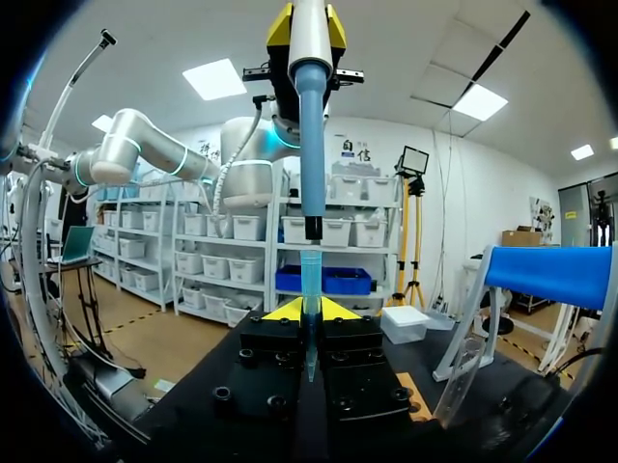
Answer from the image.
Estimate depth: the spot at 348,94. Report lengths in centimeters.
Looks like 194.2 cm.
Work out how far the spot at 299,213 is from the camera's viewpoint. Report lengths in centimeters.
It's 229.3 cm away.
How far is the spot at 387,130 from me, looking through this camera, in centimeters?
Close to 238.0 cm.
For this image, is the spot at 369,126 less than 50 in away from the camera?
no
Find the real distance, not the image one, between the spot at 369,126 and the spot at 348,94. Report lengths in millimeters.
Around 602 mm.
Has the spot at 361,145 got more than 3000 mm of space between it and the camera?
no
